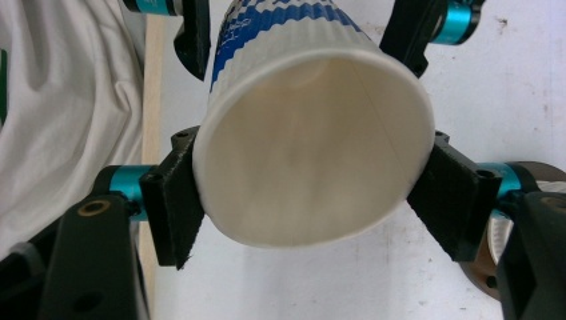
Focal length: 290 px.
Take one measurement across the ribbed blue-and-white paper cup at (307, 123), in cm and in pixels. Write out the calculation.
Real size ≈ 6.0 cm
Endpoints: (203, 123), (433, 123)
Size in the image = 433 - 203 = 230 px
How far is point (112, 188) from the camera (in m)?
0.070
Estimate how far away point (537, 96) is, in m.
0.227
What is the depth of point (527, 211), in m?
0.061
